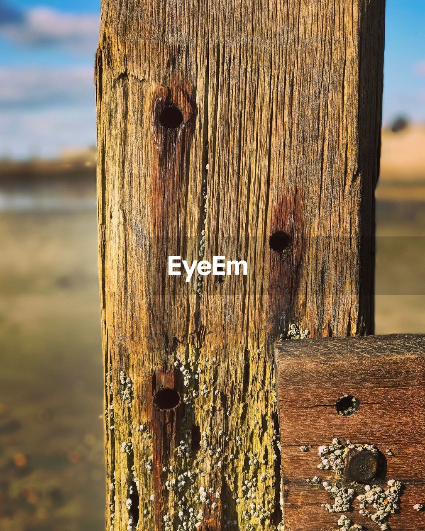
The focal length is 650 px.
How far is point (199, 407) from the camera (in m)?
0.58
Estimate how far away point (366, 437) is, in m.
0.54
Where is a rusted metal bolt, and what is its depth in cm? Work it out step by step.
Pixel: (362, 466)
Edge pixels: (344, 470), (379, 462)
Size in the image = √((379 − 344)² + (470 − 462)²) = 36 px
Real size ≈ 3.0 cm
Distance = focal length × real size / size in the image = 650 × 3.0 / 36 = 54.2 cm
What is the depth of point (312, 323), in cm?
58.0
